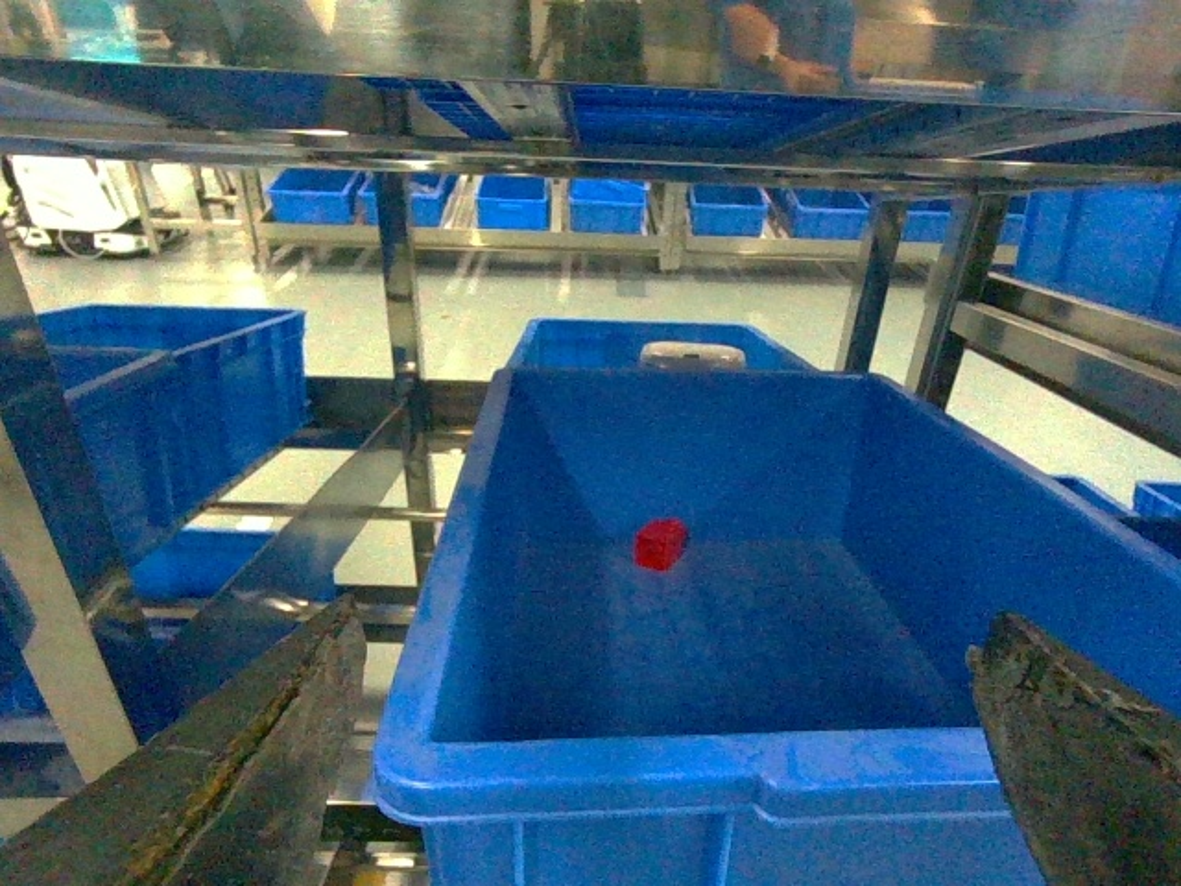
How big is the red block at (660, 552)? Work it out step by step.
Actual size ≈ 5.0 cm
Opposite edges: (660, 519), (660, 571)
Size in the image = 571 − 519 = 52 px
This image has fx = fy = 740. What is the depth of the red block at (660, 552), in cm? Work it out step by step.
Distance = focal length × actual size / size in the image = 740 × 5.0 / 52 = 71.2 cm
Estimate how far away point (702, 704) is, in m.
0.507
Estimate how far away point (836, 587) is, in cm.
65.2
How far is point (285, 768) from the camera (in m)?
0.077
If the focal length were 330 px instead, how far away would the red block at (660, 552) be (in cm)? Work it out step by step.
Distance = focal length × actual size / size in the image = 330 × 5.0 / 52 = 31.7 cm
